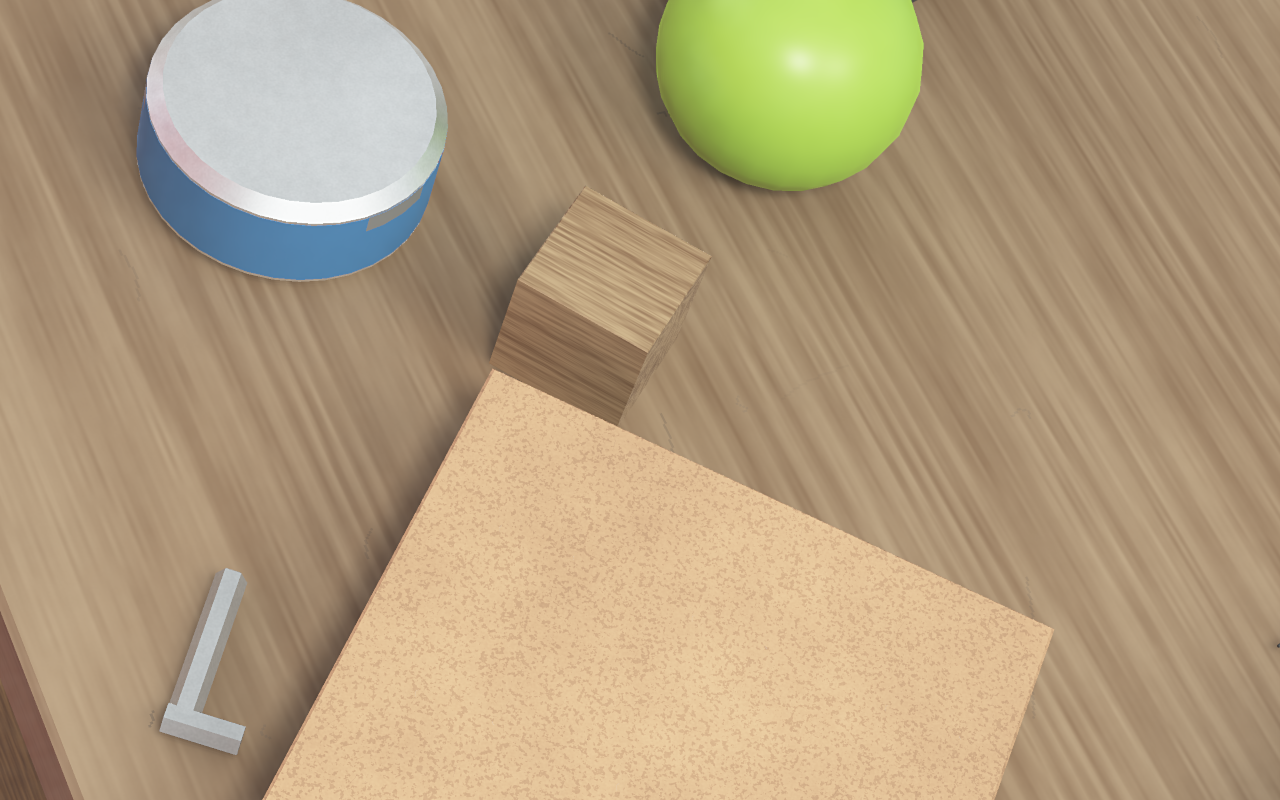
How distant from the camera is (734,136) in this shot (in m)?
0.882

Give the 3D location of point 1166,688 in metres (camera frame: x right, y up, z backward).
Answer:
(0.147, -0.081, -0.856)

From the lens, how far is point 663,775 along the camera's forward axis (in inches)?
29.74

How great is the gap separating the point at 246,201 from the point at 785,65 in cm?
15.8

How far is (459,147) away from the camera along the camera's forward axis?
905 millimetres

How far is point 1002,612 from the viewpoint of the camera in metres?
0.807

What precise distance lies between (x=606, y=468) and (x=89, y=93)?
201mm

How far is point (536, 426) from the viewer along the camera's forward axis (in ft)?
2.643

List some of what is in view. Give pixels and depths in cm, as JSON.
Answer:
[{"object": "hex key", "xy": [204, 670], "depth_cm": 77.9}]

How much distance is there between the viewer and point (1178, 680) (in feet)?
2.816

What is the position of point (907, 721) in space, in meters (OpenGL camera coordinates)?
(0.068, -0.082, -0.781)

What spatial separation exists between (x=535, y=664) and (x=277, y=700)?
72 millimetres

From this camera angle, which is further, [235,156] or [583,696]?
[235,156]

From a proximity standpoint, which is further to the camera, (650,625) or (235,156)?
(235,156)

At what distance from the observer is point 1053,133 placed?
0.966m

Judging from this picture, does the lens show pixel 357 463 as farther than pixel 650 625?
Yes

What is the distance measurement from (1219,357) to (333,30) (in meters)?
0.284

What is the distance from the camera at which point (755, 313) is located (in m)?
0.896
